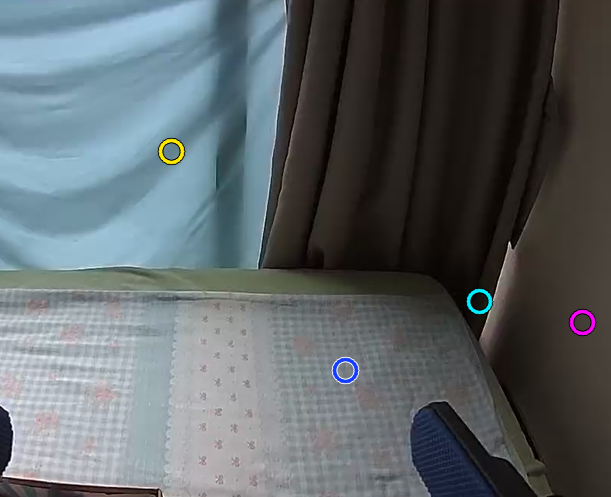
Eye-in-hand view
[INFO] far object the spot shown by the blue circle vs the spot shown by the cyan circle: The spot shown by the cyan circle.
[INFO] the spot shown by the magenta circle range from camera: 81.7 cm.
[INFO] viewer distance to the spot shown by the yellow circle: 108.6 cm.
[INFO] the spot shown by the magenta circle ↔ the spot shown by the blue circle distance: 48.3 cm.
